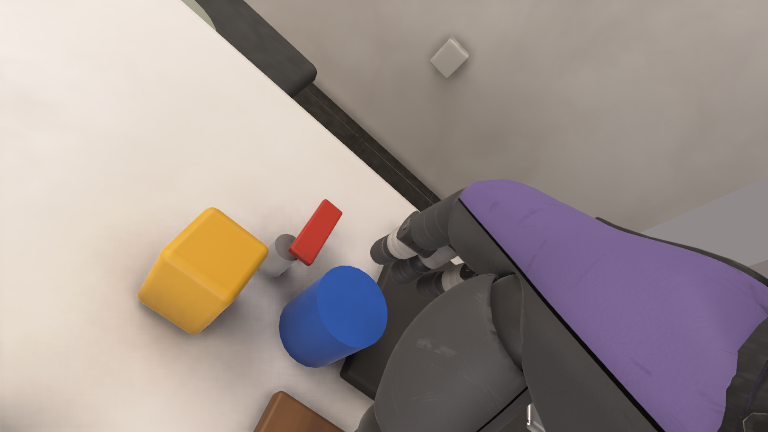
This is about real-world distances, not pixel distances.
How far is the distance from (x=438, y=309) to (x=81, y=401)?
186 millimetres

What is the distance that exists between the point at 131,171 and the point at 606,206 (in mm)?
1841

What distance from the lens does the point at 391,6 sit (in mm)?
1443

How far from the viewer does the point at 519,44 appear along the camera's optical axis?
1397 millimetres

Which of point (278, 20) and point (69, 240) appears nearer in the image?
point (69, 240)

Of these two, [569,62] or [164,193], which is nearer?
[164,193]

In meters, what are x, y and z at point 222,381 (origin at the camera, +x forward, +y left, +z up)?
(0.215, 0.091, -0.093)

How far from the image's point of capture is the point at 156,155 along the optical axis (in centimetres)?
25.7

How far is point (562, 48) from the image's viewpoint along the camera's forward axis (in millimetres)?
1365

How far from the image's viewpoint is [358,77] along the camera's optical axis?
1.653m

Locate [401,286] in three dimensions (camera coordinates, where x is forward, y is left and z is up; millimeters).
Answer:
(321, -15, -59)

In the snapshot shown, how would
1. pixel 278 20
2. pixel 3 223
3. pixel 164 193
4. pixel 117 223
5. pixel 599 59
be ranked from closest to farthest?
pixel 3 223, pixel 117 223, pixel 164 193, pixel 599 59, pixel 278 20

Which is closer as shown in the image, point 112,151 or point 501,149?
point 112,151

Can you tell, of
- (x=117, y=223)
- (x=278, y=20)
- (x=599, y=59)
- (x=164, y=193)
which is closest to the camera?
(x=117, y=223)

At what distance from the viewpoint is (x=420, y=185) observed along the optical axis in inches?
73.53

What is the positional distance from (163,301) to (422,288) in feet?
0.444

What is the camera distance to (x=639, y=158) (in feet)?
4.989

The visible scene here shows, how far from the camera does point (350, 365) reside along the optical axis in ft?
0.839

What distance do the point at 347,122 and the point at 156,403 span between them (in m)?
1.641

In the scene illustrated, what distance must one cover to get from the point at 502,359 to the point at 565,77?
1588 mm

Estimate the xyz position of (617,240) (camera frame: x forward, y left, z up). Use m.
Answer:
(0.071, -0.043, -0.005)

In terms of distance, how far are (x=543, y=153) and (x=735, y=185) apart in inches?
28.04

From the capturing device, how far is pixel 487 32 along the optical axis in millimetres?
1403
